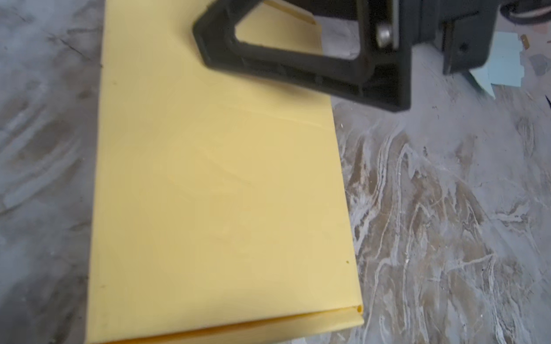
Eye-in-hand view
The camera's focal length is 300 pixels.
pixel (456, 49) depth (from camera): 10.9 cm
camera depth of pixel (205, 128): 11.8 cm
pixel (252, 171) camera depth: 12.2 cm
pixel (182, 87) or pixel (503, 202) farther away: pixel (503, 202)
